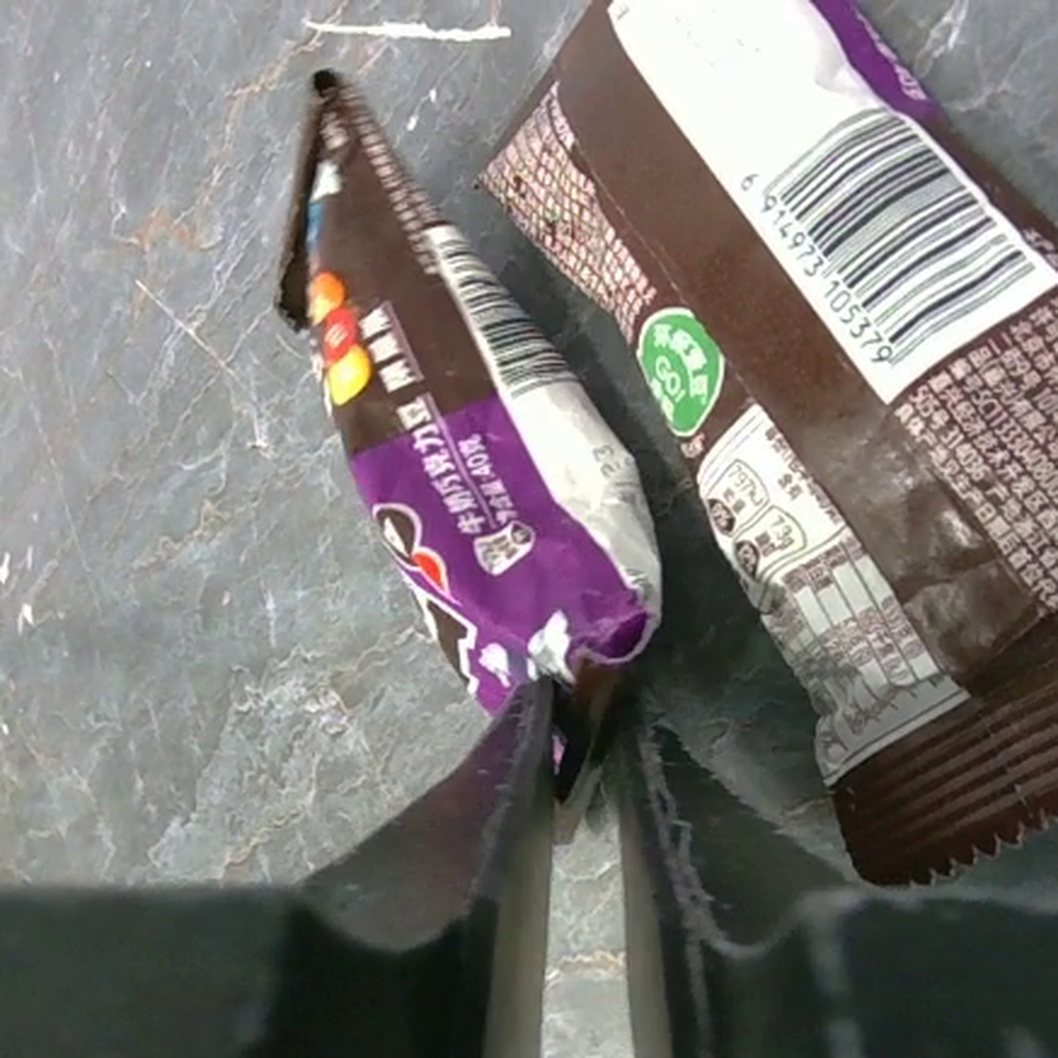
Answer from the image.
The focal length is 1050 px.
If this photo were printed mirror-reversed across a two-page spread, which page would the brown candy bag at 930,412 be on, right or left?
left
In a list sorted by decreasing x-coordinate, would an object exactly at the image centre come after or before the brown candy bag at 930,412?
after
